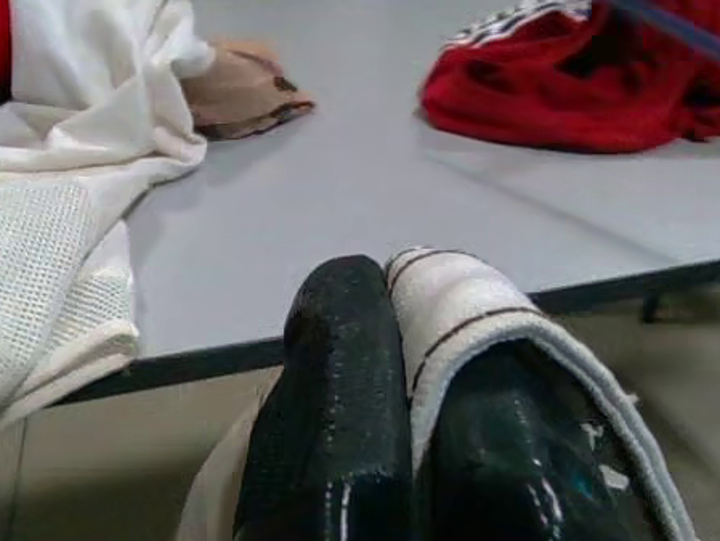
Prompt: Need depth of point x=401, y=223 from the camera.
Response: 34.3 centimetres from the camera.

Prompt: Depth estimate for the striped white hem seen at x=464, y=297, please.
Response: I'd say 7.3 centimetres.

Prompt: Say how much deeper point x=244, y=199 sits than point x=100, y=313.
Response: Around 10.9 centimetres, I think.

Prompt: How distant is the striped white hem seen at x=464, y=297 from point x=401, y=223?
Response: About 27.1 centimetres apart.

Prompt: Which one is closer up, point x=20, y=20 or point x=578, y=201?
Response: The nearer one is point x=20, y=20.

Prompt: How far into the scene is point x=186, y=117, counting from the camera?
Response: 36.2 centimetres.

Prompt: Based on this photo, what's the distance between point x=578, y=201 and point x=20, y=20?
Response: It comes to 31.0 centimetres.

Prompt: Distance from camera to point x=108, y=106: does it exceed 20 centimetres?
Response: Yes

